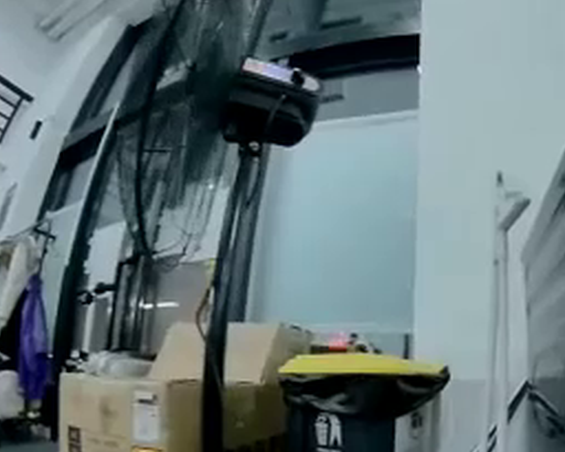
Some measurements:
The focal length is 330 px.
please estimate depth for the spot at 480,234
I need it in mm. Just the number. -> 1078
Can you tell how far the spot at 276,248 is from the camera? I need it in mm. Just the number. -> 1923
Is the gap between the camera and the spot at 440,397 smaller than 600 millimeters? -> no
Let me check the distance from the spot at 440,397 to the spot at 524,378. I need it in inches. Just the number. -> 12.0
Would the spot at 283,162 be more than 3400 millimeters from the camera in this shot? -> no
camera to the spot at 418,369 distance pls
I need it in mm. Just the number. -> 763
